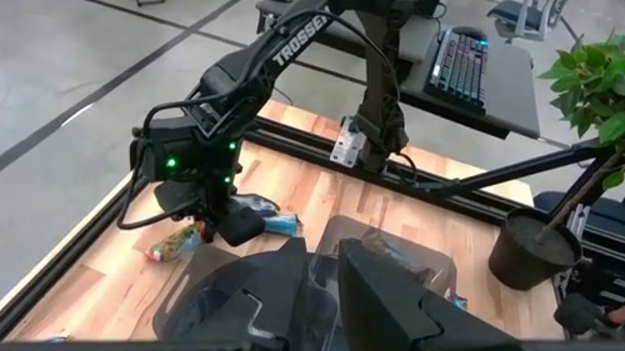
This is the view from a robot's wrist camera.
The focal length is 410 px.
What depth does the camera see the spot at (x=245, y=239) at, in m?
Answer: 0.539 m.
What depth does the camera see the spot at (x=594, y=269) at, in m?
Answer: 0.796 m.
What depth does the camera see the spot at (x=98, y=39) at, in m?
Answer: 2.745 m.
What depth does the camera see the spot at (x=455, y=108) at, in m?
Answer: 1.018 m.
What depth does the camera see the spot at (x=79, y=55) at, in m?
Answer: 2.547 m.
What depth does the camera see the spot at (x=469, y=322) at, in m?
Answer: 0.064 m.
